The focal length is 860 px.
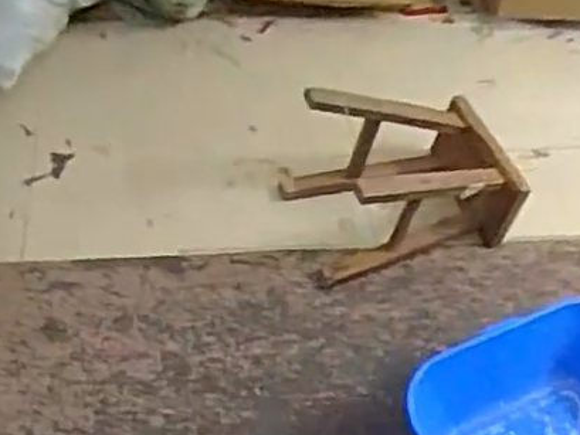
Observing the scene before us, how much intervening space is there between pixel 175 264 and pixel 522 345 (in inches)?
30.06

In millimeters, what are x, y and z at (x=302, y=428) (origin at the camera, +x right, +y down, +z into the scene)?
(25, 417, 1707)

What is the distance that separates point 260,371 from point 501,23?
4.436ft

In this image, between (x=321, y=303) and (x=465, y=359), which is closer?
(x=465, y=359)

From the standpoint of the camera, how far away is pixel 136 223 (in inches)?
81.32

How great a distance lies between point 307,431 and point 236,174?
2.144ft

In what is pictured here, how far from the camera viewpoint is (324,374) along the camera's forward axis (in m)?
1.781

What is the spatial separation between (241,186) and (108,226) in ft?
1.100

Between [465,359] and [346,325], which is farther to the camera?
[346,325]

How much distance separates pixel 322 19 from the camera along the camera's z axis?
2.457 metres

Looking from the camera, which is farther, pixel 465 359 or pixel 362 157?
pixel 362 157

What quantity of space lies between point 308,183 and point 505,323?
2.035 feet

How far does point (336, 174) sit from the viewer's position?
2.096m

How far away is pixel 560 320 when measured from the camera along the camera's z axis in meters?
1.727

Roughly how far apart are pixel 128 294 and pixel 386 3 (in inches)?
47.85

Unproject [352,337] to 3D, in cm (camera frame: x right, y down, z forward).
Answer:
(13.3, 25.7, 184.2)

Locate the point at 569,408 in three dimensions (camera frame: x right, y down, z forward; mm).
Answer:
(561, 384, 1735)

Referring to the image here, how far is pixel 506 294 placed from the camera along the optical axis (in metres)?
1.980

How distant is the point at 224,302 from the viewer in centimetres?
187.0

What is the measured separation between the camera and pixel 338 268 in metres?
1.960

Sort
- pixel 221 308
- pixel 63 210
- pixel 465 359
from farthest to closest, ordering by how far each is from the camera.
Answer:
pixel 63 210, pixel 221 308, pixel 465 359

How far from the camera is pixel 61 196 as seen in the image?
2088mm

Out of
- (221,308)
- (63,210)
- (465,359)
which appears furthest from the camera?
(63,210)
